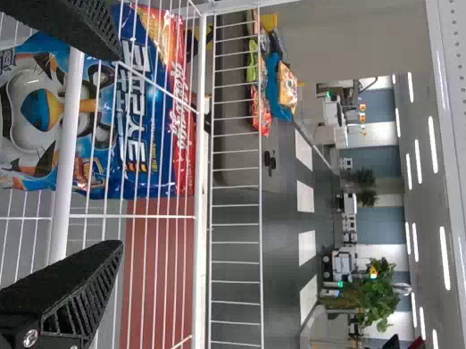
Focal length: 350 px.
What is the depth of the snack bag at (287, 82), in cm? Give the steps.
Physical span: about 18.7 cm
Opposite edges: (287, 66), (289, 107)
Span in the image = sqrt((289 - 287)^2 + (107 - 66)^2) = 41 px
Distance = focal length * physical span / span in the image = 350 * 18.7 / 41 = 159.6 cm
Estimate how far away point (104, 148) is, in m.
0.456
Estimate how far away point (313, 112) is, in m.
6.229
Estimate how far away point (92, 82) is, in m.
0.463
